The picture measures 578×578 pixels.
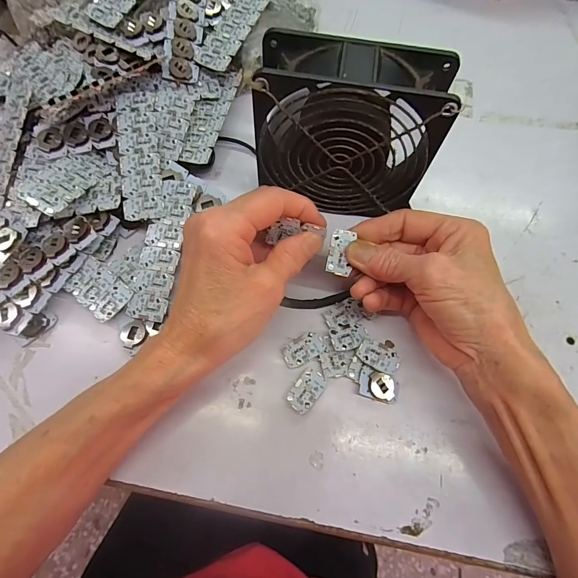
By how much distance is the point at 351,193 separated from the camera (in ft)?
0.890

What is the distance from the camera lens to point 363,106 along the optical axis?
20.2 centimetres

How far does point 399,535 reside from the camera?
0.705 feet

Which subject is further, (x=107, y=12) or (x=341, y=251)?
(x=107, y=12)

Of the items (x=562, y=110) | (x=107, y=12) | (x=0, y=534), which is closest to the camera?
(x=0, y=534)

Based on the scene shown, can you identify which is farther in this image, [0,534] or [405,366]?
[405,366]

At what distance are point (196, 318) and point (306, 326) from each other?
0.096 meters

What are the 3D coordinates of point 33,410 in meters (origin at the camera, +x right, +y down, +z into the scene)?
(-0.169, 0.080, 0.234)

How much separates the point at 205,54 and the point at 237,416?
0.294 m

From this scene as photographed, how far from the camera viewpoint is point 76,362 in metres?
0.248

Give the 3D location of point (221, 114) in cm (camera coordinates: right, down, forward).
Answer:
(-5.8, -15.1, 30.5)

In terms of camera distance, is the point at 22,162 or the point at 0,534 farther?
the point at 22,162

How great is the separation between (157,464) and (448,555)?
186 mm

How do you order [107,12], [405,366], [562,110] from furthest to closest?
[562,110] → [107,12] → [405,366]

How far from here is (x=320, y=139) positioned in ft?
0.746

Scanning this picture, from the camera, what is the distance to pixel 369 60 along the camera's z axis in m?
0.201

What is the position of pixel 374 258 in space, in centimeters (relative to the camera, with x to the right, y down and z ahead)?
(5.3, -1.9, 22.2)

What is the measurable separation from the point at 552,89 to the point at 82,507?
1.765 ft

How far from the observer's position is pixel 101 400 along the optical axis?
0.188 meters

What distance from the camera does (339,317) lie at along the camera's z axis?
10.24 inches

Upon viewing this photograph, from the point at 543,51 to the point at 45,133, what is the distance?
0.496 m

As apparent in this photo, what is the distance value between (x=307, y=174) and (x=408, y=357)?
152mm

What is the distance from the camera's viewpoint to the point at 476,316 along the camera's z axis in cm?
18.7
